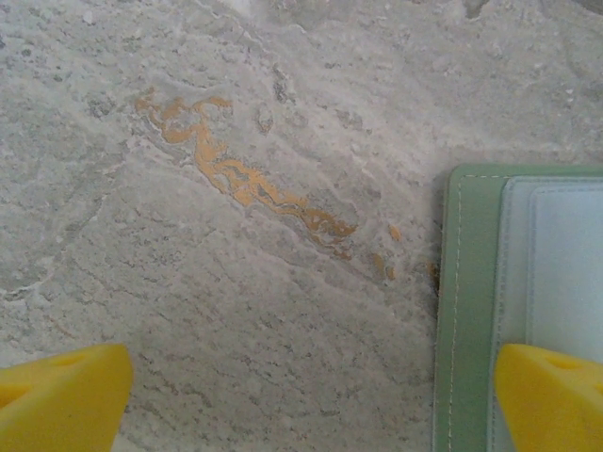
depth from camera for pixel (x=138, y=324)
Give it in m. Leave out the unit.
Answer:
0.105
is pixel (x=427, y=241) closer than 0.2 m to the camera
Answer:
yes
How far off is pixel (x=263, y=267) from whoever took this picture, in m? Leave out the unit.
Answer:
0.102
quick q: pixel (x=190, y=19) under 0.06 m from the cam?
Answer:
no
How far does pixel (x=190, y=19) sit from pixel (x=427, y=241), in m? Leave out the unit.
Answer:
0.091
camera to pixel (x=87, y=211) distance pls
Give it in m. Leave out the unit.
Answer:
0.105
